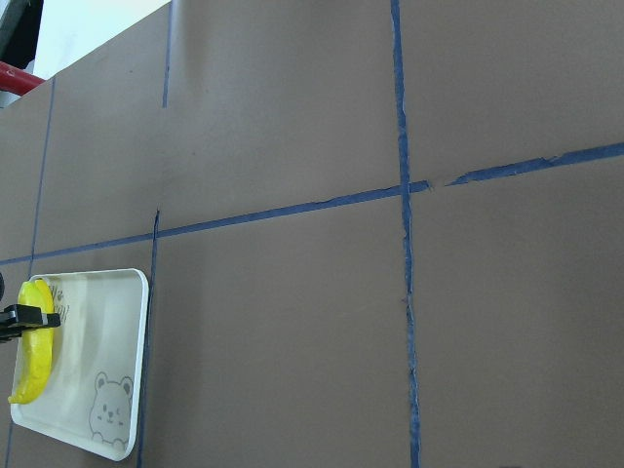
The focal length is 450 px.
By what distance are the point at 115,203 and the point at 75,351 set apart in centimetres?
25.3

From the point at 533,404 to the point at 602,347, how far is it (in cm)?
6.7

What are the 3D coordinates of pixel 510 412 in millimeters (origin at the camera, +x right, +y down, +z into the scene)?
(157, 144, 359)

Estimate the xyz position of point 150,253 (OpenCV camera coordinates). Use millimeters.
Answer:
(-242, 32, 671)

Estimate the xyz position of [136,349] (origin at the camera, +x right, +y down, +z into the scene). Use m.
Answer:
(-0.255, 0.169, 0.650)

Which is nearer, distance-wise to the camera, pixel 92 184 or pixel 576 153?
pixel 576 153

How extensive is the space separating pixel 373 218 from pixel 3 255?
2.977 ft

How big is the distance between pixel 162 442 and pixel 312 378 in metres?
0.258

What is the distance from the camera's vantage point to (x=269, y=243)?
1.761 ft

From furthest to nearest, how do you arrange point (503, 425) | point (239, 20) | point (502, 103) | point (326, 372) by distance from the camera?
1. point (239, 20)
2. point (326, 372)
3. point (502, 103)
4. point (503, 425)

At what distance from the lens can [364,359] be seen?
440 millimetres

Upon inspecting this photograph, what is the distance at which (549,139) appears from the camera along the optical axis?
1.233ft

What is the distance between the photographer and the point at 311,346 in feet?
1.570

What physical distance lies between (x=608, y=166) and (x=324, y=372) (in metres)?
0.315

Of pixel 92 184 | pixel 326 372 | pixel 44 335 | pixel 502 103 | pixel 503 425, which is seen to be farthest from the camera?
pixel 92 184

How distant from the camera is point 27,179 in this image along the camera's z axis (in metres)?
0.974

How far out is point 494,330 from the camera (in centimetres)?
37.6

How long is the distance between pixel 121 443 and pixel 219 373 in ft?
0.714

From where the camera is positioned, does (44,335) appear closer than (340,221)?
No

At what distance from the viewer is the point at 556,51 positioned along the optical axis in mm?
384

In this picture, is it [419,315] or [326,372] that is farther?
[326,372]

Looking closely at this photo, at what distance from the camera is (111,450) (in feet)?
2.108

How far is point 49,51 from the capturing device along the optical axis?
49.87 inches
